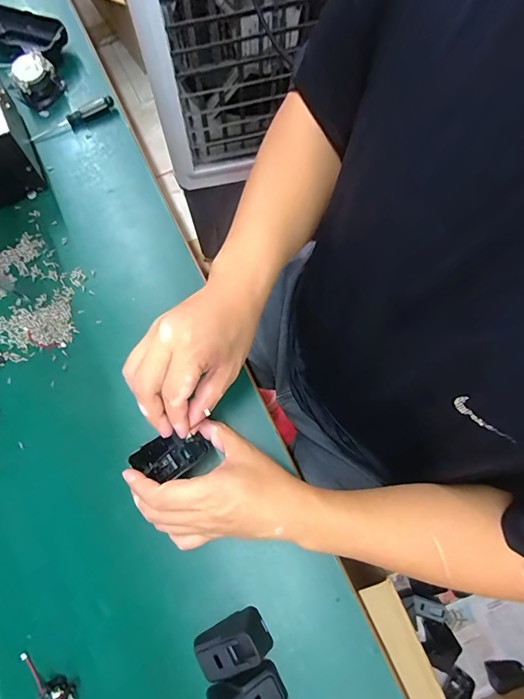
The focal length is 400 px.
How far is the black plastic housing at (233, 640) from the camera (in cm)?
36.4
